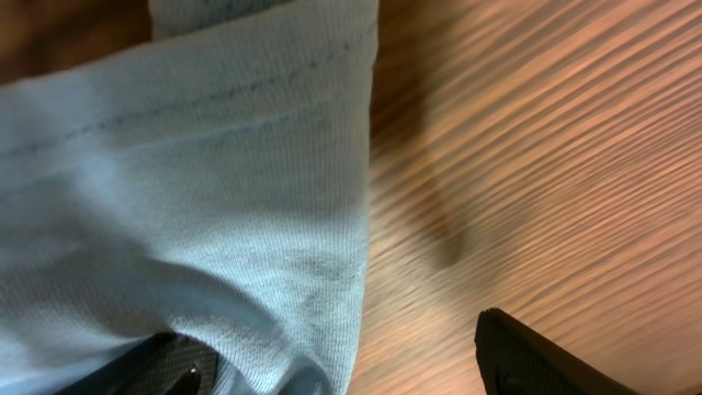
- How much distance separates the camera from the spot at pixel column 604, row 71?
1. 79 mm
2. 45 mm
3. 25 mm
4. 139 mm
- 1. 79 mm
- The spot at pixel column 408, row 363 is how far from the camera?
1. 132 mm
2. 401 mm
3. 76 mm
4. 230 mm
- 1. 132 mm
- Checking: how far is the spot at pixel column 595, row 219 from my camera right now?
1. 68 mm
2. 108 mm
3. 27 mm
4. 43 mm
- 2. 108 mm
